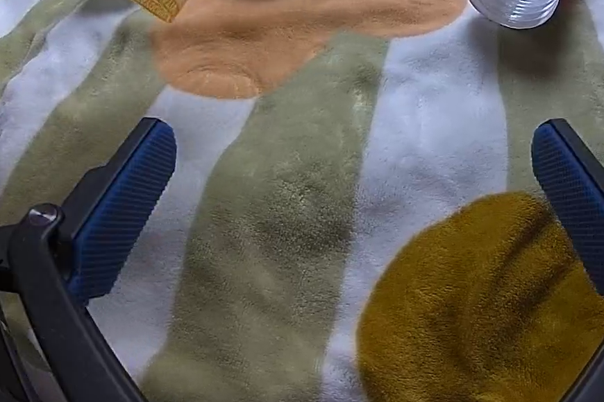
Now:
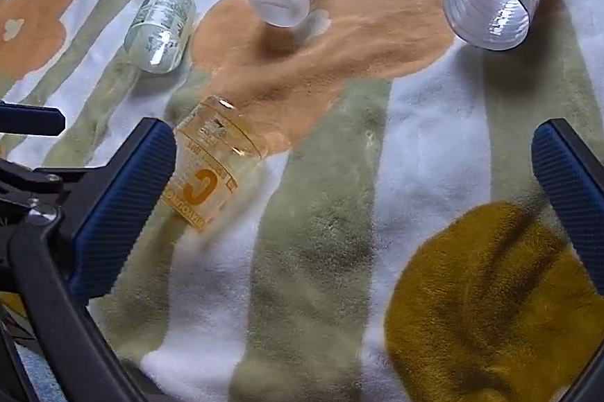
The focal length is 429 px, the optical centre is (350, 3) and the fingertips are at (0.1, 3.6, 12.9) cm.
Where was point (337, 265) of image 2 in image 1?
[303, 247]
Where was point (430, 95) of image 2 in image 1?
[435, 62]
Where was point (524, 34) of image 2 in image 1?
[550, 14]
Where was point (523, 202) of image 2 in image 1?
[543, 196]
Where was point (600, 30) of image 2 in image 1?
out of view
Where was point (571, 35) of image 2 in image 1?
[591, 30]
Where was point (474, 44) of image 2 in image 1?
[489, 17]
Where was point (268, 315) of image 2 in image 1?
[202, 300]
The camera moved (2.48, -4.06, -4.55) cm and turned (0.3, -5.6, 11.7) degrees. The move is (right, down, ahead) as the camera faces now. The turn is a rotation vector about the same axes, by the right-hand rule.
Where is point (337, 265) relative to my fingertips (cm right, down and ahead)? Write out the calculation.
Same point in image 1: (303, 247)
Lens distortion: significant, but it mostly cancels in the depth
Without the rotation = (303, 247) rotated by (-0.3, 5.6, -11.7) degrees = (395, 250)
Shift in x = 395 − 337 = 58 px
Pixels from centre = 395 − 350 = 45 px
Depth = (focal length × move right − pixels from centre × move ahead) / shift = (429 × 2.48 − 45 × (-4.55)) / 58 = (1063.92 − (-204.75)) / 58 = 1268.67 / 58 = 21.9 cm
Right of the camera ≈ -0.7 cm
Down from the camera ≈ 15.5 cm
From the fingertips = (right, down, depth) − fingertips = (-0.7, 15.5, 21.9) − (0.1, 3.6, 12.9) = (-0.8, 11.9, 9.0) cm
Would closing now pinch that exact spot? no
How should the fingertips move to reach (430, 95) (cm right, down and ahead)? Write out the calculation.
Same point in image 1: (435, 62)
Lens distortion: small
Without the rotation = (435, 62) rotated by (-0.3, 5.6, -11.7) degrees = (490, 43)
Shift in x = 490 − 430 = 60 px
Pixels from centre = 490 − 350 = 140 px
Depth = (focal length × move right − pixels from centre × move ahead) / shift = (429 × 2.48 − 140 × (-4.55)) / 60 = (1063.92 − (-637)) / 60 = 1700.92 / 60 = 28.3 cm
Right of the camera ≈ 5.5 cm
Down from the camera ≈ 6.3 cm
From the fingertips = (right, down, depth) − fingertips = (5.5, 6.3, 28.3) − (0.1, 3.6, 12.9) = (5.4, 2.7, 15.4) cm
Would closing now pinch that exact spot? no
